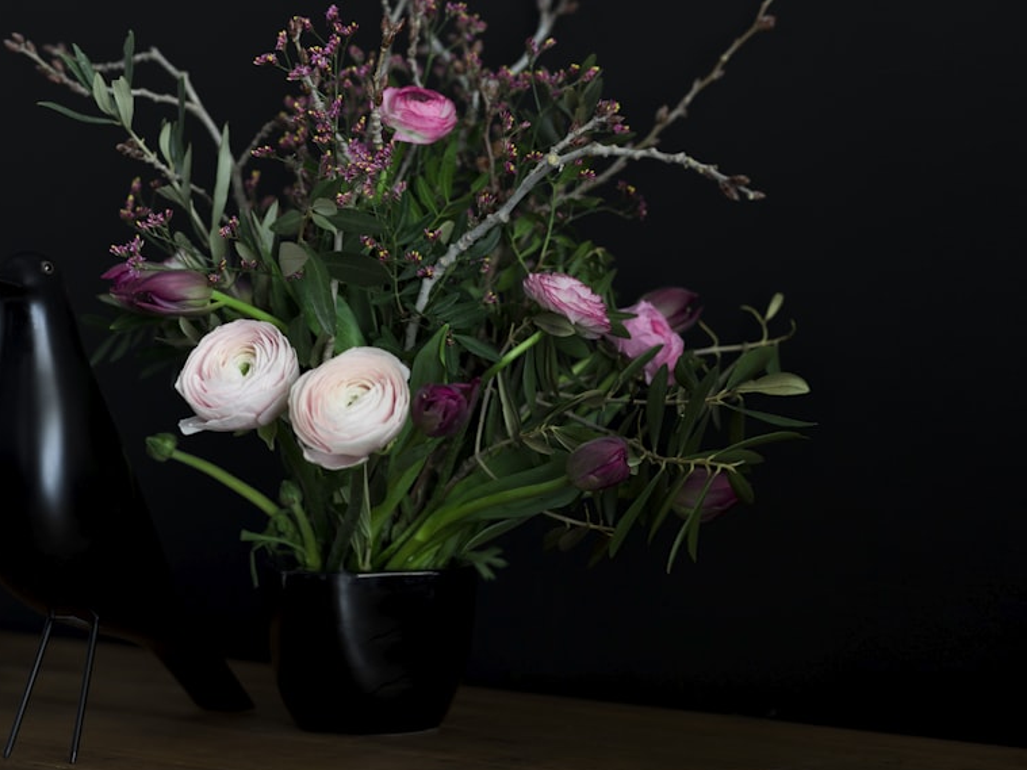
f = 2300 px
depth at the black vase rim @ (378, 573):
4 feet
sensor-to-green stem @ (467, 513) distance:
4 feet
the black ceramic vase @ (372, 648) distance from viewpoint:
4 feet
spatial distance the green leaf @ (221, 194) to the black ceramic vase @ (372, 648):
1 foot
